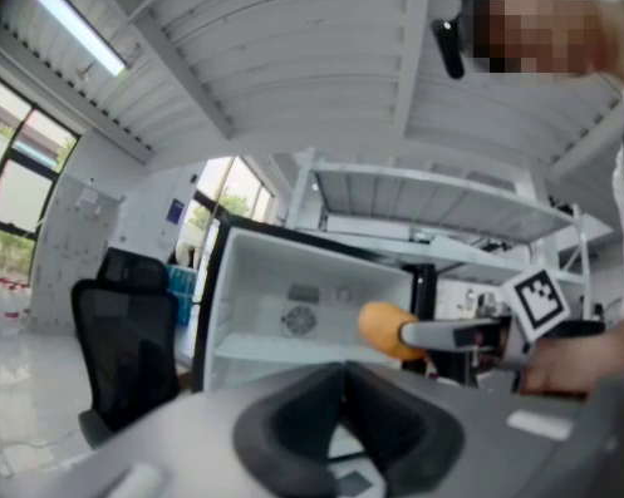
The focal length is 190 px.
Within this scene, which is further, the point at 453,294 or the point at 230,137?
the point at 453,294

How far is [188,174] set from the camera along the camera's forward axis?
3.49 m

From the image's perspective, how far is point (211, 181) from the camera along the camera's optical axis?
163.94 inches

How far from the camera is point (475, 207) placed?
37.33 inches

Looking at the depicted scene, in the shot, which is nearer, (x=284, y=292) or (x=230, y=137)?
(x=284, y=292)

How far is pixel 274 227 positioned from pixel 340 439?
47.7 cm

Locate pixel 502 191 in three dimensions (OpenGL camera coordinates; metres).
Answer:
(1.075, 0.372, -0.756)

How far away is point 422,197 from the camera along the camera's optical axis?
105.8 cm

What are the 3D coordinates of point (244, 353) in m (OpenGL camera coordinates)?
(-0.117, -0.169, -0.284)

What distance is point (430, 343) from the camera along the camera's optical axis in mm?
146

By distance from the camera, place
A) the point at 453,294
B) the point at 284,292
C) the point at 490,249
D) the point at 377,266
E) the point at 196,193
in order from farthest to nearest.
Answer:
the point at 490,249 → the point at 196,193 → the point at 453,294 → the point at 284,292 → the point at 377,266

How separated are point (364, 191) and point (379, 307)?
1.09 m

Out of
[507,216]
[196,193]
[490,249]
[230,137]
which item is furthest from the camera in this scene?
[490,249]

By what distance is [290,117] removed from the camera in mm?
1847

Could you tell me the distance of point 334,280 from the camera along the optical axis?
21.48 inches

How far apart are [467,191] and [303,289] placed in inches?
41.50

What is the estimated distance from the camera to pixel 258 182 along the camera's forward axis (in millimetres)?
5902

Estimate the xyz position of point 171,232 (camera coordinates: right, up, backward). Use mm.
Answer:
(-2627, 346, -3227)

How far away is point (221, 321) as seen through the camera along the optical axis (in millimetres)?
305

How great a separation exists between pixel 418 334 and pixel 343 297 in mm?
391

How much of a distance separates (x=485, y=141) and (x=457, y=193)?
4.071 ft

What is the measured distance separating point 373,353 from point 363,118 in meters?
2.04

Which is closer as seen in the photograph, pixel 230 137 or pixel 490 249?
pixel 230 137
